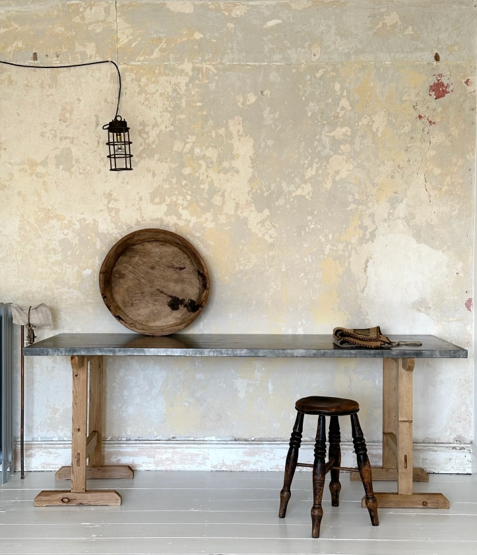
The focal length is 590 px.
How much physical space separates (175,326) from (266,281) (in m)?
0.71

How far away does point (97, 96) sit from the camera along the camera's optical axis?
4129 mm

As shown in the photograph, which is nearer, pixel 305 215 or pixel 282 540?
pixel 282 540

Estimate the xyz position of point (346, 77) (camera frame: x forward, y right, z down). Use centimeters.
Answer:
(409, 75, -138)

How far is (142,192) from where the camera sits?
414cm

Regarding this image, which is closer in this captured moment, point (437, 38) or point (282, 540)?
point (282, 540)

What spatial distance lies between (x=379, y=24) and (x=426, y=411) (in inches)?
107

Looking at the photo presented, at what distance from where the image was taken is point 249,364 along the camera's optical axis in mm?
4203

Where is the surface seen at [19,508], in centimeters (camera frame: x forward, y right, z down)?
(351, -130, 136)

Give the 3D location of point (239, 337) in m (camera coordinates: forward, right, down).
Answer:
(3.95, 0.01, 0.40)

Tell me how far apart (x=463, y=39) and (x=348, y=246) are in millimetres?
1619

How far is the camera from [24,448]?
4.16 meters

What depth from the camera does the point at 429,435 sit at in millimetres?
4191

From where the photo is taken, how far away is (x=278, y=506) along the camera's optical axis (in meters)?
3.55

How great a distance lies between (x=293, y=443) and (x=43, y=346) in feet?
5.03

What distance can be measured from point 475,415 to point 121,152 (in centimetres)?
306

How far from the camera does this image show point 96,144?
163 inches

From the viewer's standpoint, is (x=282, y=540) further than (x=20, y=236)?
No

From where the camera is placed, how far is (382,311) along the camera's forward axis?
13.6 feet

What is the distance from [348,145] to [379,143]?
21cm

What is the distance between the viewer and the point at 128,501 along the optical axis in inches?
143
